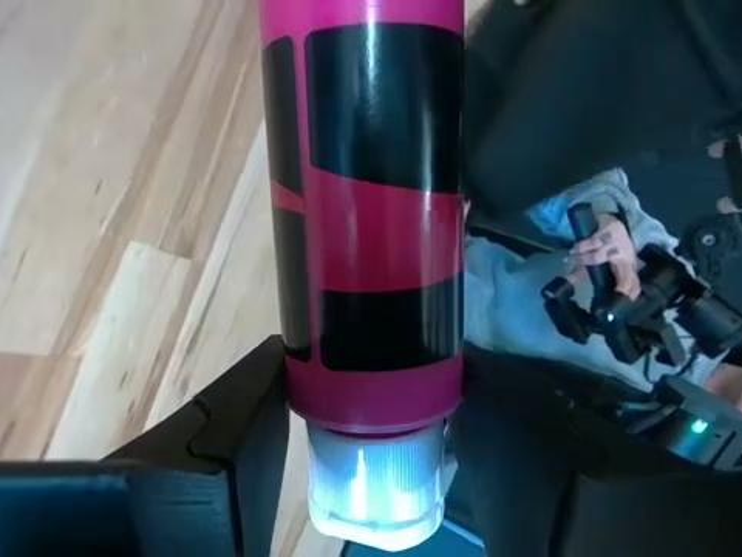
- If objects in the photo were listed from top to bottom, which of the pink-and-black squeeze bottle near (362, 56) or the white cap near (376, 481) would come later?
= the white cap
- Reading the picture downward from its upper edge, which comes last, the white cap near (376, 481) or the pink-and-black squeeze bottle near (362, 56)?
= the white cap
